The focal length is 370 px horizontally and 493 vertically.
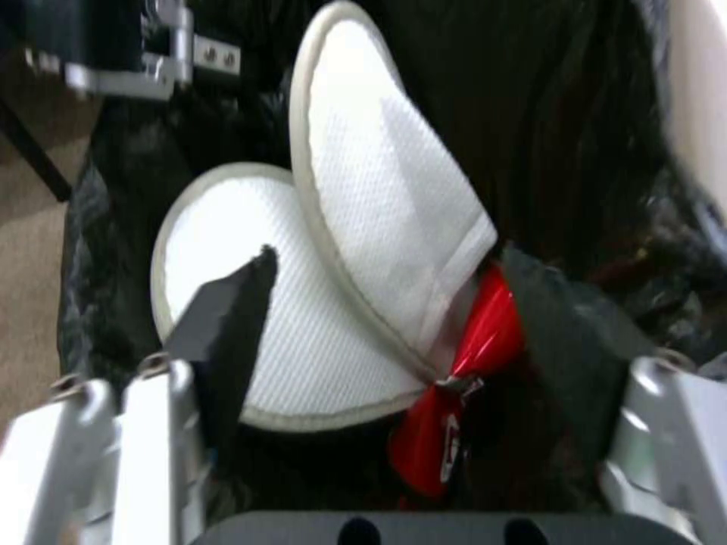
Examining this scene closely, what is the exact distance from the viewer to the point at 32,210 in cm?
58.2

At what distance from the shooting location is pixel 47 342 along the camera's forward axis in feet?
1.591

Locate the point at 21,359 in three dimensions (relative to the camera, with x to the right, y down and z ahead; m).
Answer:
(-0.449, 0.086, 0.478)

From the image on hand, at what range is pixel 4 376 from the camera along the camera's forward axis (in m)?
0.473

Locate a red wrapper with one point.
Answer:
[462,379]

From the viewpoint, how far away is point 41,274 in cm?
53.0

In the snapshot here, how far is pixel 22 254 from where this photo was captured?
548 mm

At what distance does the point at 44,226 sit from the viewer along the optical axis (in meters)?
0.568

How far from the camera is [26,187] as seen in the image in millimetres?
600

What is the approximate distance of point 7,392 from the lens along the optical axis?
1.527ft
